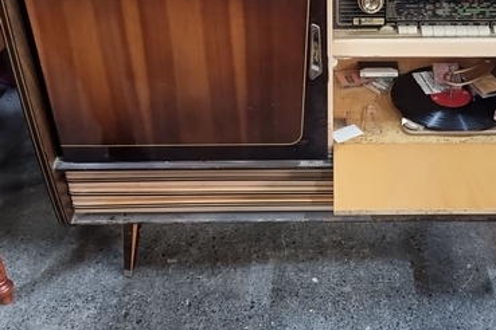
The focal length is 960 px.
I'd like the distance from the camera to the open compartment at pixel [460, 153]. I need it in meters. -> Close to 2.276 meters.
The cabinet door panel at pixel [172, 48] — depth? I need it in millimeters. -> About 2092 millimeters from the camera.
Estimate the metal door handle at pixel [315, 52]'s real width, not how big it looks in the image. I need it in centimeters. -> 2.9 centimeters
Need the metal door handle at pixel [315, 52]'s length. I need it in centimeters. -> Roughly 11.8 centimeters.
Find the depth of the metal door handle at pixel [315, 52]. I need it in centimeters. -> I'd say 210.3 centimeters.
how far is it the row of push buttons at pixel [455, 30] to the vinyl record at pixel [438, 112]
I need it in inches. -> Approximately 12.2 inches.
